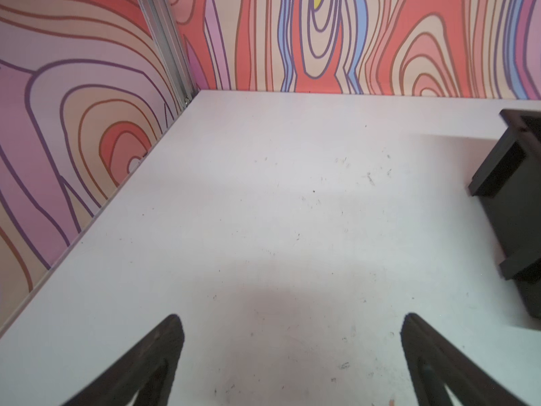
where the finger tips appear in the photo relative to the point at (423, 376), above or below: Above
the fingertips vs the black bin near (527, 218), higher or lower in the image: Lower
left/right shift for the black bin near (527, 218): Right by 0.189 m
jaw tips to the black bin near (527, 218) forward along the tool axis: 0.093 m
